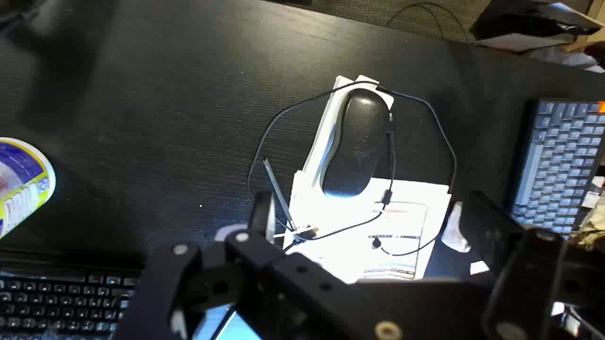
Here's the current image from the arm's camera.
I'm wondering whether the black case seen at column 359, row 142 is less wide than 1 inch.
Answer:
No
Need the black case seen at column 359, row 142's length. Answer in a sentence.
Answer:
From one end to the other, the black case seen at column 359, row 142 is roughly 6.2 inches.
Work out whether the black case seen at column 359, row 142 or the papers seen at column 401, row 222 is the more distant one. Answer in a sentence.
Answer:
Of the black case seen at column 359, row 142 and the papers seen at column 401, row 222, the more remote from the camera is the papers.
